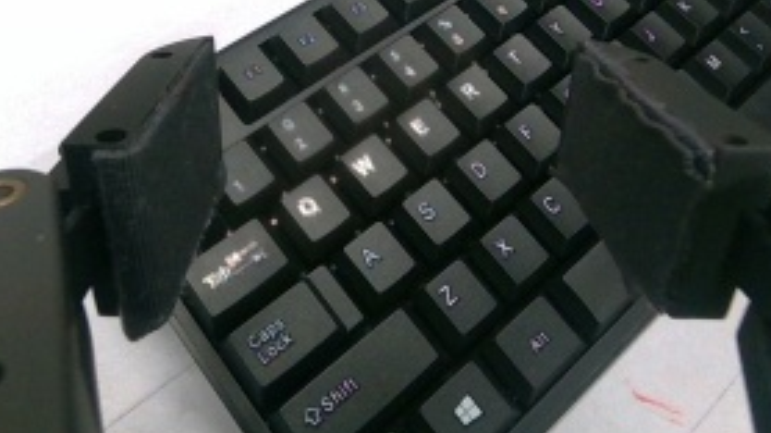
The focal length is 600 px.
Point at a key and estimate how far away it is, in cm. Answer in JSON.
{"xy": [350, 395], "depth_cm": 13.1}
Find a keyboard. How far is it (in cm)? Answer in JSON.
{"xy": [411, 309], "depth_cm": 14.3}
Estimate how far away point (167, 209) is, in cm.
8.7
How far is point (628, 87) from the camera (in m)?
0.091
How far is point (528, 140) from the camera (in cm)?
16.3
